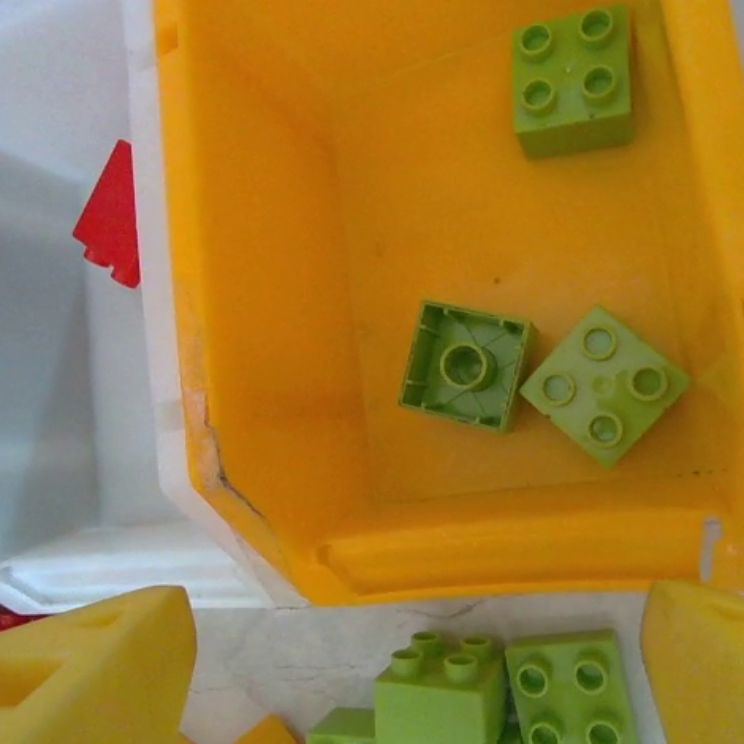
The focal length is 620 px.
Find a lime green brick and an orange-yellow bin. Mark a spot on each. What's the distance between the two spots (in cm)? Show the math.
Lime green brick: at (573, 59), depth: about 16.9 cm
Orange-yellow bin: at (352, 182), depth: about 21.1 cm
Offset across the image: about 6.7 cm
Depth offset = 21.1 - 16.9 = 4.2 cm
Straight-line distance = sqrt(offset across the image^2 + depth offset^2) = sqrt(6.7^2 + 4.2^2) = 7.9 cm
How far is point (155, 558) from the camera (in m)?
0.184
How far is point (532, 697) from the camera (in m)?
0.173
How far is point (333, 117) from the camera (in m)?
0.212
